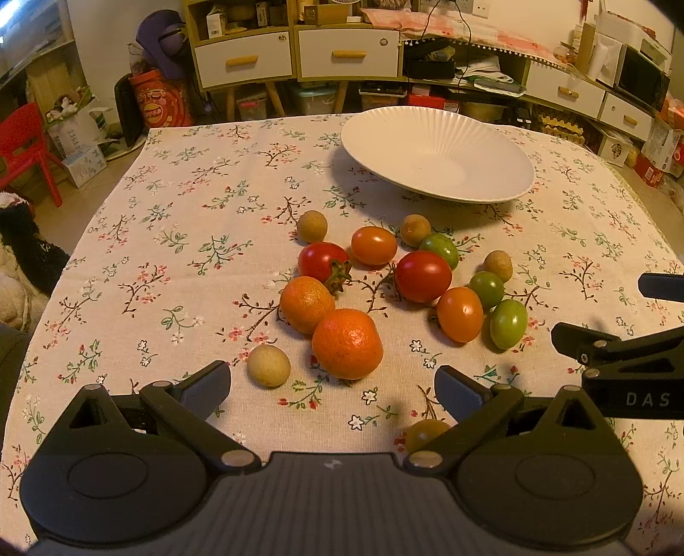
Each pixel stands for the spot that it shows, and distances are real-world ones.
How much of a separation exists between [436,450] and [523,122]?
4.695ft

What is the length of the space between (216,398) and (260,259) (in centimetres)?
14.9

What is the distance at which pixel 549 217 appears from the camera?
0.919 ft

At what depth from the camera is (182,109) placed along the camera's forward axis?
1.11 metres

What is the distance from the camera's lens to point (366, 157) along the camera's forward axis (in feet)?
0.97

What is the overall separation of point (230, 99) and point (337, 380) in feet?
4.18

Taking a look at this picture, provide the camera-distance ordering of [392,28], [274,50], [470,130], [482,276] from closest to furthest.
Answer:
1. [482,276]
2. [470,130]
3. [392,28]
4. [274,50]

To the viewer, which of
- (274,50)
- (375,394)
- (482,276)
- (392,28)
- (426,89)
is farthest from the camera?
(426,89)

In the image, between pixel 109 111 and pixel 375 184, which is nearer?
pixel 375 184

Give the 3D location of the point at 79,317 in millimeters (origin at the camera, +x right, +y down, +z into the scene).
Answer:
(-232, 23, 224)

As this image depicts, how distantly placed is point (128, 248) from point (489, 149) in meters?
0.41

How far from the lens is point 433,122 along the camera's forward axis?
1.143 ft

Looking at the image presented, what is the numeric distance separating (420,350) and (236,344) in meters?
0.12

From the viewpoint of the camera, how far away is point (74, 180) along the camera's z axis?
0.97 metres

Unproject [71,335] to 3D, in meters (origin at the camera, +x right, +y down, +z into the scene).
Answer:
(-0.233, 0.038, 0.213)

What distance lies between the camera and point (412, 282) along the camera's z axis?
20.8cm

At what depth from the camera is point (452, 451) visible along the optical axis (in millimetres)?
61

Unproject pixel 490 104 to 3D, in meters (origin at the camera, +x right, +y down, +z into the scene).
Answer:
(0.665, -0.794, 1.048)

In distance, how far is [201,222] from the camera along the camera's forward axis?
287mm

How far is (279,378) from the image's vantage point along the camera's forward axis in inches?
7.28

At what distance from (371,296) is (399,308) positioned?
0.02 meters

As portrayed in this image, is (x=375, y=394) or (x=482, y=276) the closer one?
(x=375, y=394)

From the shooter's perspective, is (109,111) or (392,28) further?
(109,111)
